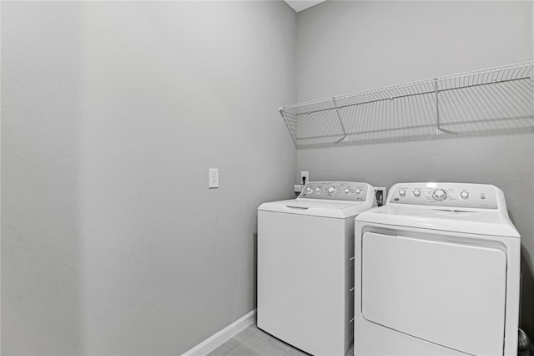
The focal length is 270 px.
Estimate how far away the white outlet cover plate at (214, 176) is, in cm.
165.6
